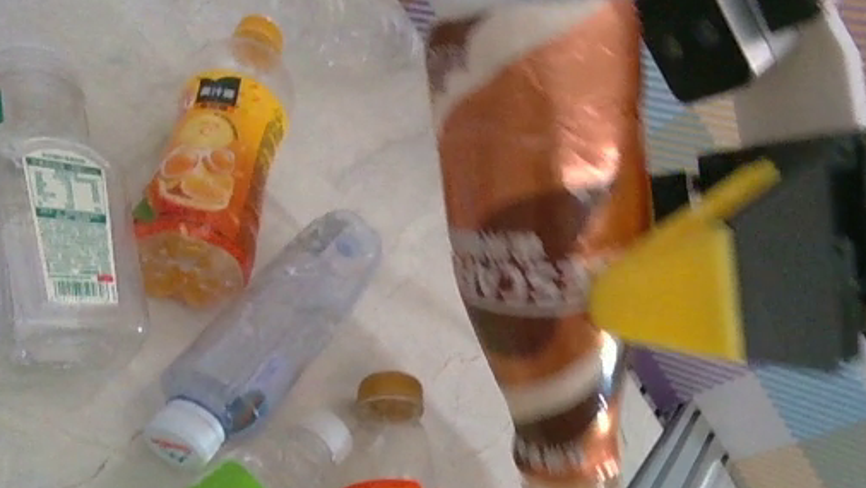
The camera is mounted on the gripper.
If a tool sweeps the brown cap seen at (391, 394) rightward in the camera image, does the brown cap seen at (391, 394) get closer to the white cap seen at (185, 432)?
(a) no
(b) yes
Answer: a
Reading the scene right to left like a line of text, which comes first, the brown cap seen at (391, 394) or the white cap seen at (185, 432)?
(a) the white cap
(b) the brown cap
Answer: b
